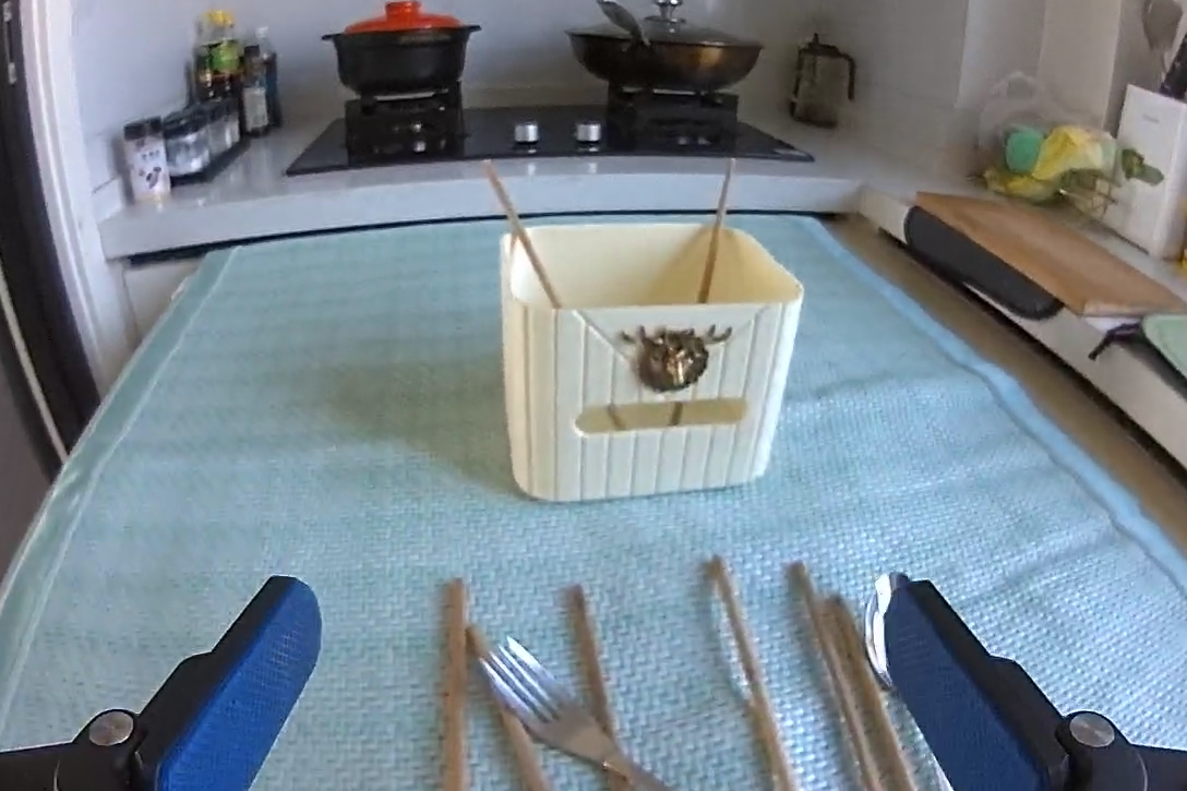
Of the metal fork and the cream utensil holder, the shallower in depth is the metal fork.
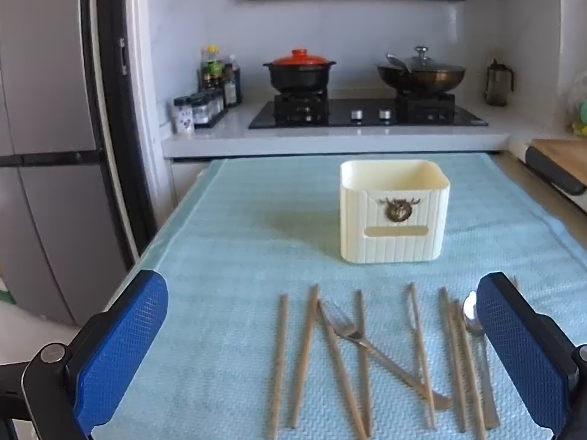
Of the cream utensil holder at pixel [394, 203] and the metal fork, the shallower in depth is the metal fork.
